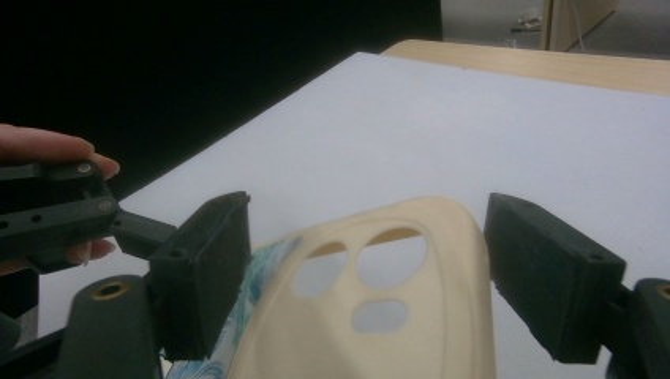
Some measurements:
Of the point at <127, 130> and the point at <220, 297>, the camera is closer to the point at <220, 297>.
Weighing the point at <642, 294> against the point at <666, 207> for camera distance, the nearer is the point at <642, 294>.
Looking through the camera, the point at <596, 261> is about 65 millimetres away.
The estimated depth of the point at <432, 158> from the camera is 308 millimetres.
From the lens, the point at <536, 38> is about 1704 millimetres away.
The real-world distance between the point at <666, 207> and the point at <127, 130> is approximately 810 millimetres.
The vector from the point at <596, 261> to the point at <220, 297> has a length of 76 millimetres.
